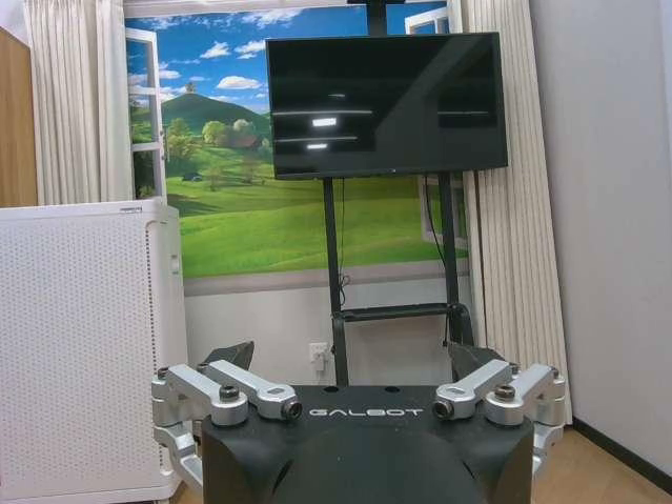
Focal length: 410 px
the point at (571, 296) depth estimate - 174.3 cm
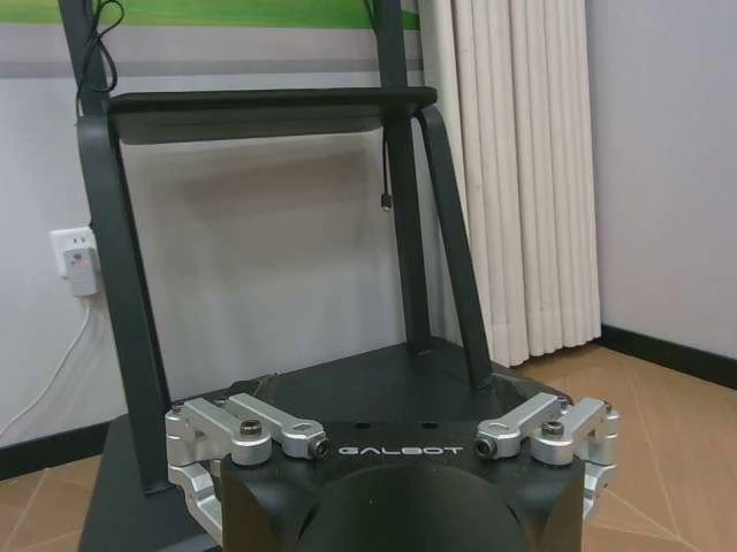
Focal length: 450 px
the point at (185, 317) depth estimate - 89.0 cm
